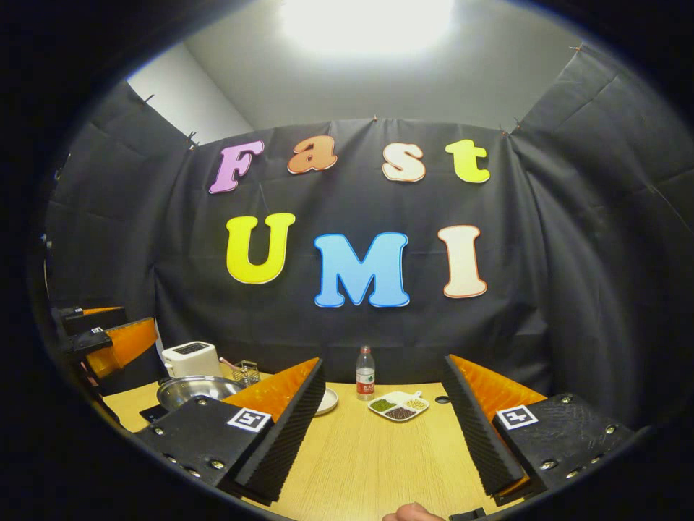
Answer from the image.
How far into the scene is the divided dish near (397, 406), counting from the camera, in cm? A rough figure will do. 55 centimetres.
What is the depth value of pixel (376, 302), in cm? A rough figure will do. 82 centimetres.
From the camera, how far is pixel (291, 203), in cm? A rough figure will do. 98 centimetres.
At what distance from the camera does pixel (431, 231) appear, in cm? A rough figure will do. 82 centimetres.
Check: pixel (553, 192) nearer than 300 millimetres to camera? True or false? False.
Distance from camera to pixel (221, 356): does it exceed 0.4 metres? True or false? True.
